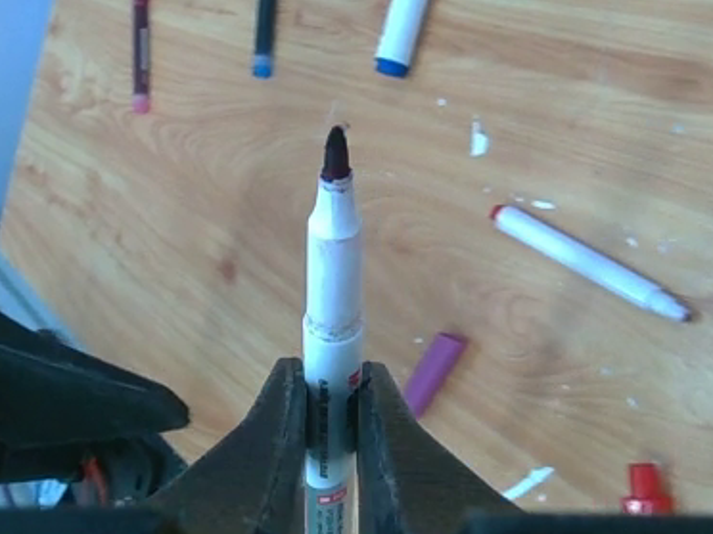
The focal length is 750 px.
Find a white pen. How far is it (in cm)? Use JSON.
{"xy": [570, 253], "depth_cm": 26.4}
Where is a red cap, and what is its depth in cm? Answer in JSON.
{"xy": [646, 489], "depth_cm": 23.6}
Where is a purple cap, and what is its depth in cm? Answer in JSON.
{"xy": [434, 368], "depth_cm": 30.2}
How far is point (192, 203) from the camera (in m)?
0.451
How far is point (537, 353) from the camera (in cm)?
27.8
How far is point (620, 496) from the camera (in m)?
0.251
